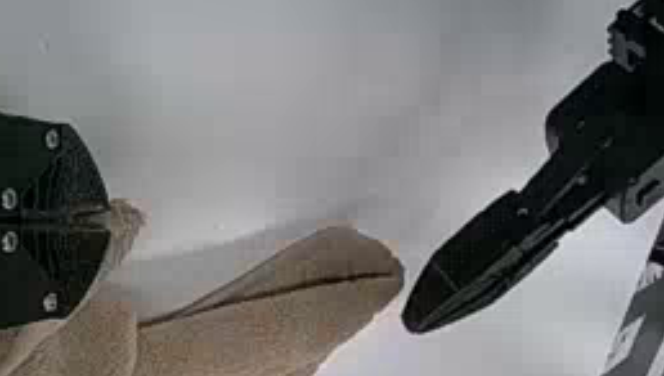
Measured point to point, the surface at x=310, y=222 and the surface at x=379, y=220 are 2.4 inches apart.
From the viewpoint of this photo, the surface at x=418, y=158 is 14.8 inches away.
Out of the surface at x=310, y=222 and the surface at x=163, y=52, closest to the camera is the surface at x=163, y=52.
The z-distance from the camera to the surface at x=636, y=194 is 11.7 inches.
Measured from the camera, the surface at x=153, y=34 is 9.0 inches away.
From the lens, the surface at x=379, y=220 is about 14.6 inches away.
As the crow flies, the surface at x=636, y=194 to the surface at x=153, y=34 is 9.8 inches.
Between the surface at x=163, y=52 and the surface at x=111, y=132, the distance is 1.6 inches.
